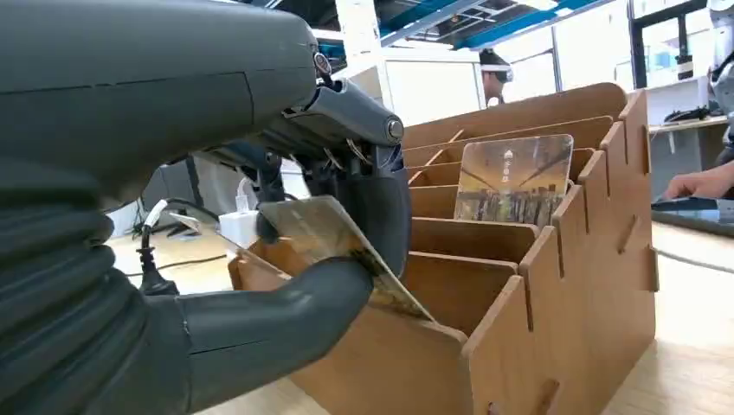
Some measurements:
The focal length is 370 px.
Checking: how far is the point at <344, 366> from my camera right now (centimetres)?
16.8

Which has the larger distance to the camera, the point at <403, 355> or the point at <248, 215>?
point at <248, 215>

Roughly how much farther back than the point at <540, 388> is the point at <184, 168> (centimetres)?
105.8

What's the camera's distance to the point at <465, 367> (centimetres)?
10.2

What's the depth of the point at <447, 392> in this frame (centimetres)?
11.6

Distance, the point at <447, 392> to the point at <184, 168> (centimetres)?
125.3

